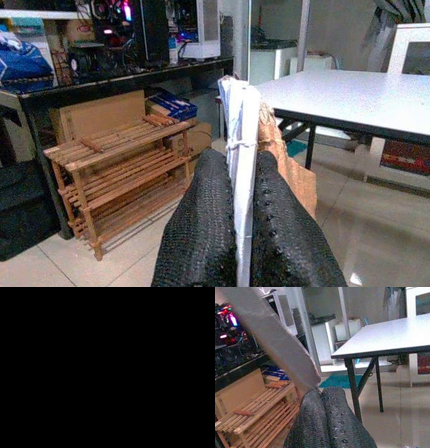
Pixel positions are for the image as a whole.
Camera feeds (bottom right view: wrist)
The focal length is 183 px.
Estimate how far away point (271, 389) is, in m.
1.289
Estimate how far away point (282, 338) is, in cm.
10.2
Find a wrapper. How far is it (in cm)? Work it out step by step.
Position in the image: (269, 329)
Endpoints: (254, 336), (277, 317)
Size in the image = √((277 − 254)² + (336 − 317)²) = 30 px
Physical size ≈ 1.6 cm
Depth = focal length × physical size ÷ size in the image = 183 × 1.6 ÷ 30 = 9.8 cm
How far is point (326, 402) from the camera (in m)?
0.079
